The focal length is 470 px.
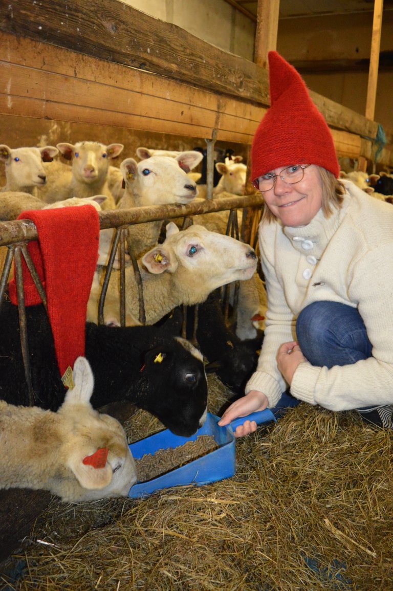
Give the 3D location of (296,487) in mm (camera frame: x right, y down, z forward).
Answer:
(453, 871, 2123)

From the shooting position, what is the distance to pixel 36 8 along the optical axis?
6.62 ft

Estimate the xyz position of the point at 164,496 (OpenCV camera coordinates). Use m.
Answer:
(-0.15, 0.90, 2.10)

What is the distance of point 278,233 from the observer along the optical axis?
2434mm

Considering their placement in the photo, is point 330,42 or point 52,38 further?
point 330,42

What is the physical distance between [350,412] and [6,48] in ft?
7.82

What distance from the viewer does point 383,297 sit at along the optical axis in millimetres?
1885

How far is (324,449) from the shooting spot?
91.4 inches

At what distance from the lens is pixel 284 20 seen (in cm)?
1370

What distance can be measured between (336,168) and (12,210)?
87.9 inches

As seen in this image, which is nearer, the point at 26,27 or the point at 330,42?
the point at 26,27

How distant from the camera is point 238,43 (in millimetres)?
11680

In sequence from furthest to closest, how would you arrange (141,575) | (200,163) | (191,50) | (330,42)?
(330,42), (200,163), (191,50), (141,575)

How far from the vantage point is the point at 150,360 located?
2266mm

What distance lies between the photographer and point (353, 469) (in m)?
2.18

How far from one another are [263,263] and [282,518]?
1289mm

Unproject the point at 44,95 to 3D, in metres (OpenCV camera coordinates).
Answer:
(-0.74, -0.97, 2.27)

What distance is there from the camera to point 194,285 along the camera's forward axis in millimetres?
2787

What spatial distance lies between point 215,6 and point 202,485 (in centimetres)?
1081

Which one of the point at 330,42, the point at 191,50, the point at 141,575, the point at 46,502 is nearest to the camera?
the point at 141,575

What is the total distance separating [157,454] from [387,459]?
1140 millimetres

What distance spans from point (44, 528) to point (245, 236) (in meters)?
3.17

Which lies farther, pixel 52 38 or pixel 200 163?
pixel 200 163
